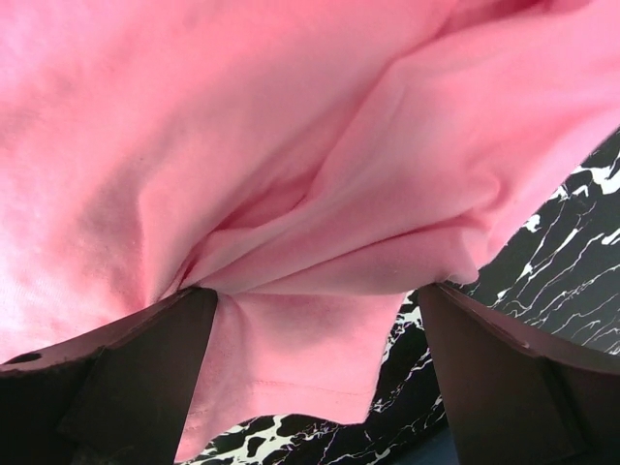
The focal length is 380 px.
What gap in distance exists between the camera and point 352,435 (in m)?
0.243

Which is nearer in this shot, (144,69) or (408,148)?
(144,69)

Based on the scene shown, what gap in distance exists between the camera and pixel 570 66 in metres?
0.127

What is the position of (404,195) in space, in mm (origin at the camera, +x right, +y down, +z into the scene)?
(32, -14, 132)

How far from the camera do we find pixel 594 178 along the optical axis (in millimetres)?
204

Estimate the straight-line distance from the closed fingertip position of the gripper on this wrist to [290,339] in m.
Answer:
0.023

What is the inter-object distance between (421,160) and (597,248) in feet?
0.600

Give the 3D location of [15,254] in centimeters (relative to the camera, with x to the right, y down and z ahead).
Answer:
(-9.1, 0.5, 11.5)

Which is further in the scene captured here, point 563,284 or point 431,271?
point 563,284

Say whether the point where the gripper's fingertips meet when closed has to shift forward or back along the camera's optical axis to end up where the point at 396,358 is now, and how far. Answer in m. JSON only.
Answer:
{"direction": "forward", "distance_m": 0.071}

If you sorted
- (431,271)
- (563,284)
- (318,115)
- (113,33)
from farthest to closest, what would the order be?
(563,284)
(431,271)
(318,115)
(113,33)

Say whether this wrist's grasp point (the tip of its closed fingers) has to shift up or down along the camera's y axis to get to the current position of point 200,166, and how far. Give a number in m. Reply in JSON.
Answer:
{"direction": "up", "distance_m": 0.041}

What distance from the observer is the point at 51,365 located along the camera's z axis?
2.51 inches

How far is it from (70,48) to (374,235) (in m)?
0.105

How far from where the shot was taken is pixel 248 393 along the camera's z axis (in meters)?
0.162

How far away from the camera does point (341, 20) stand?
0.361ft

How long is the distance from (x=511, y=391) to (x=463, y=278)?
0.077 m

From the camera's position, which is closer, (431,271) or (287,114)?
(287,114)

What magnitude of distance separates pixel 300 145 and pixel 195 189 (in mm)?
36

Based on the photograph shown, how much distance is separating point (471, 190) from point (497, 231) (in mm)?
25

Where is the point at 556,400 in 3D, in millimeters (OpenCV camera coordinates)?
(40, 27, 62)

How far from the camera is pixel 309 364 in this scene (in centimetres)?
15.9

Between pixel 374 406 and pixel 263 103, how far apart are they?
19.7 cm

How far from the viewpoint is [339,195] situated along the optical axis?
12.9 centimetres

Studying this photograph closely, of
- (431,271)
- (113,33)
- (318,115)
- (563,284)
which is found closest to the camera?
(113,33)

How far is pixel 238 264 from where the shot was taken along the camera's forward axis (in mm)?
133

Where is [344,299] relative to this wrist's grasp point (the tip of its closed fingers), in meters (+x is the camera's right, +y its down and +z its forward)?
(0.014, 0.006, 0.001)
